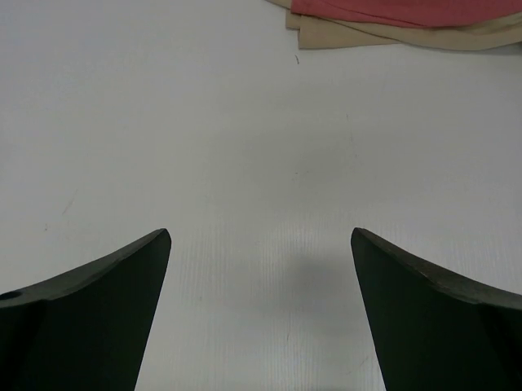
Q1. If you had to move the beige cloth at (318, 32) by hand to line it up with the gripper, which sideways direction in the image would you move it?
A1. left

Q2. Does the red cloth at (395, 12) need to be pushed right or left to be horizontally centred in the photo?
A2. left

